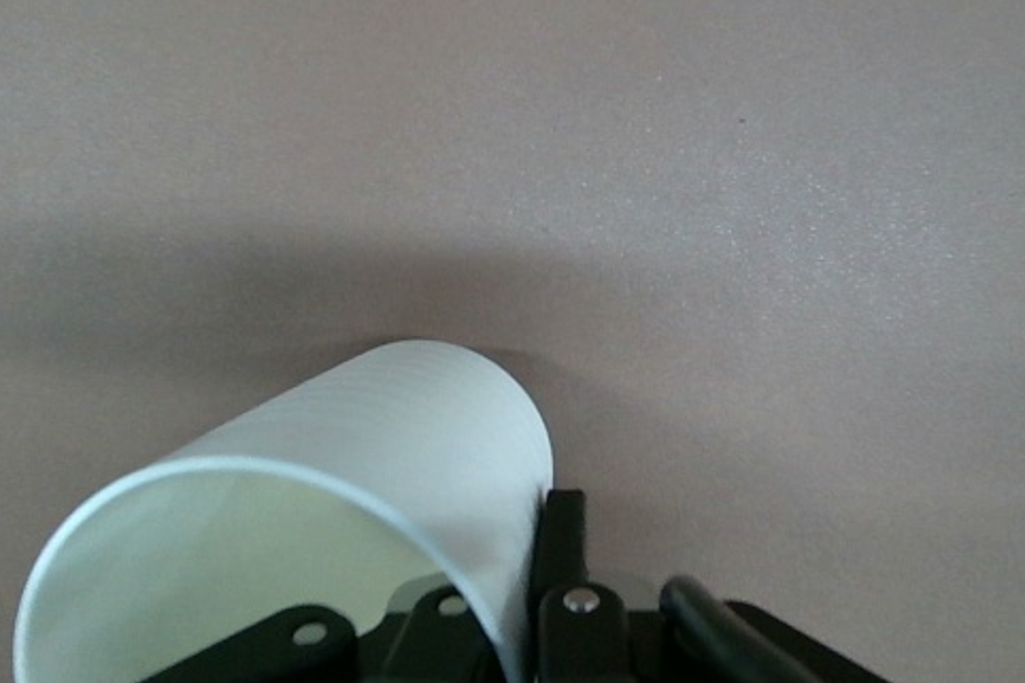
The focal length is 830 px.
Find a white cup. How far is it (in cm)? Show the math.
Pixel: (398, 469)
Endpoints: (54, 536), (533, 538)
Span in the image = sqrt((533 - 54)^2 + (538 - 536)^2) = 479 px
Actual span ≈ 7.1 cm
Distance from the camera = focal length * actual span / span in the image = 830 * 7.1 / 479 = 12.3 cm
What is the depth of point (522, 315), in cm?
19.7
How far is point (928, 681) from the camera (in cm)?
19.6
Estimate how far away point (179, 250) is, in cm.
19.6
